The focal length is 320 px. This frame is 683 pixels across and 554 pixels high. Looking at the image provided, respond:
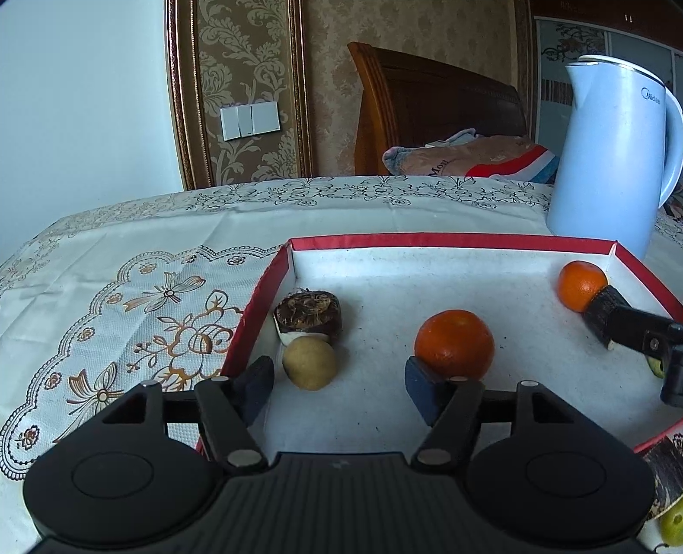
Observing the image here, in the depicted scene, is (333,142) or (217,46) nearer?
(217,46)

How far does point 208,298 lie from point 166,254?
0.120m

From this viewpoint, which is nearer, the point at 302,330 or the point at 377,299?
the point at 302,330

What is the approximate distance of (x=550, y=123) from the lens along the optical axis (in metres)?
2.657

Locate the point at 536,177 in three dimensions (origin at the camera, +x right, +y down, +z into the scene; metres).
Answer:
(0.852, -0.440, 1.187)

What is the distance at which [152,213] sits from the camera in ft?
1.466

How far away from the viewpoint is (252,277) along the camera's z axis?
0.267m

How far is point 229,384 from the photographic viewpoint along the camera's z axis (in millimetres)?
104

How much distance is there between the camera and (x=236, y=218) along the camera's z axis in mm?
382

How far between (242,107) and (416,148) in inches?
26.71

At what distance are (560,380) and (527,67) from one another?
3061mm

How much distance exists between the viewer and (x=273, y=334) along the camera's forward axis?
0.193 m

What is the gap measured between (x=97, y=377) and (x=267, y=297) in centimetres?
13.5

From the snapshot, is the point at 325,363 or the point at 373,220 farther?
the point at 373,220

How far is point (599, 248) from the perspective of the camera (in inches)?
9.38

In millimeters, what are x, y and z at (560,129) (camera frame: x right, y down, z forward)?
(2330, -1583, 2596)

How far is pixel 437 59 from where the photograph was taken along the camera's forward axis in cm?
129.9

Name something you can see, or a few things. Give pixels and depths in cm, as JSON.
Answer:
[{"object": "glossy orange", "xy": [454, 343], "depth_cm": 15.1}, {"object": "stubby dark-skinned chunk", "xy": [310, 316], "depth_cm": 18.2}, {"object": "counter", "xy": [127, 266], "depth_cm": 29.9}, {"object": "small tan fruit", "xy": [310, 362], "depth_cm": 15.3}]
